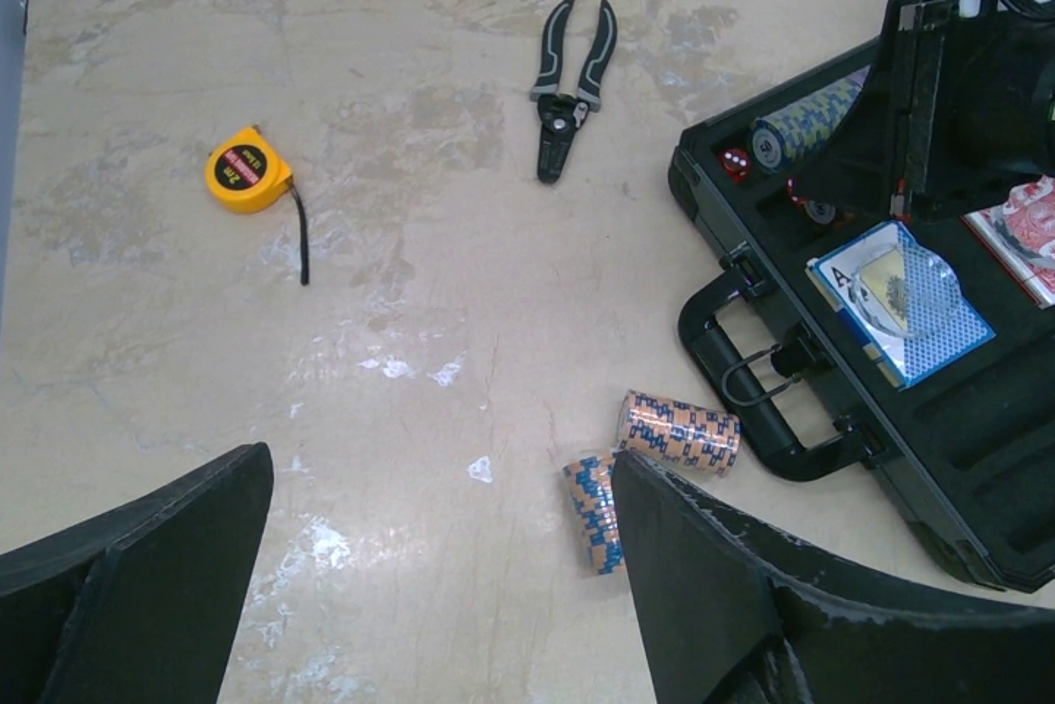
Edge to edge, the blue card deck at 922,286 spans 6.8 cm.
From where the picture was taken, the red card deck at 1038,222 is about 38.4 cm away.
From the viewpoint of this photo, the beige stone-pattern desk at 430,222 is 47.5 cm away.
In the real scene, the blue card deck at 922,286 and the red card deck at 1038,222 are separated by 9.1 cm, point to point.
